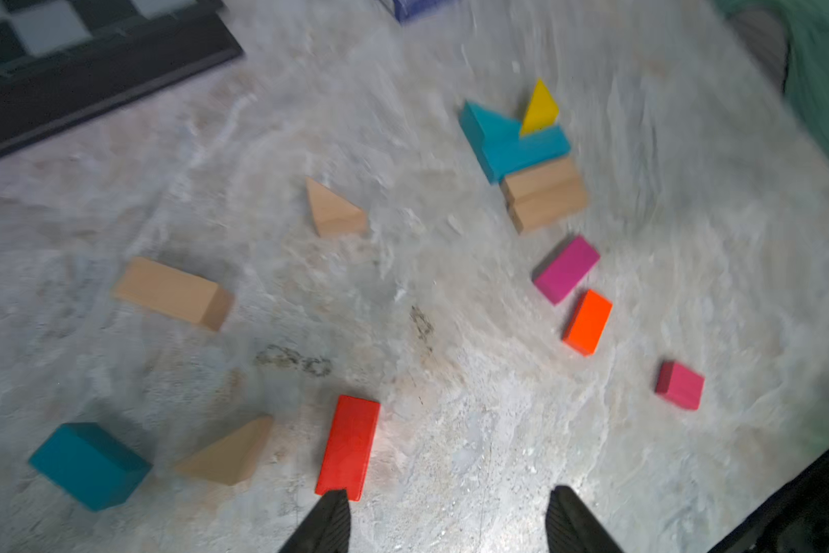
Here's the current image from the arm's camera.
forward gap from fingertips along the approach axis to the small orange block at pixel (583,334) ... 18.7 cm
Euclidean distance to the pink-red block at pixel (679,381) from fingertips ... 27.7 cm
hand lateral shift for the small orange block at pixel (583,334) ... Right 11.6 cm
